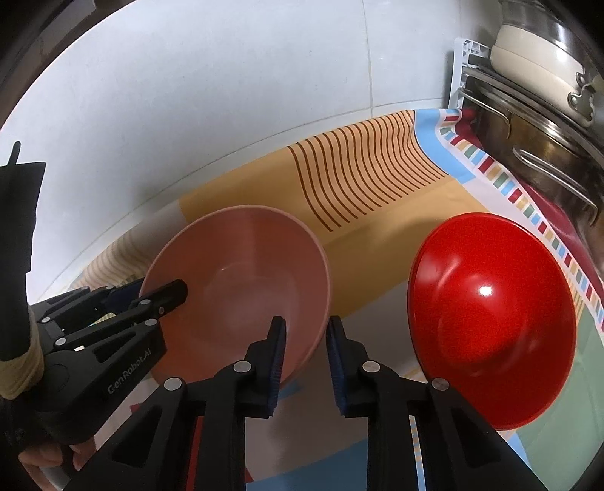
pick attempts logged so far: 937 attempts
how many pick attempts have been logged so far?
937 attempts
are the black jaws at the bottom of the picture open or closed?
open, with a gap between them
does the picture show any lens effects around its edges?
yeah, it looks like a wide-angle lens, with curved lines and dark corners.
Which is nearer in depth, the red bowl @ (491, 321) or the patterned cloth @ (378, 234)?
The red bowl
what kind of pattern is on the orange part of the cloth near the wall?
it has a row of wavy, dark reddish-brown lines.
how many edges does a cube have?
a cube has twelve edges.
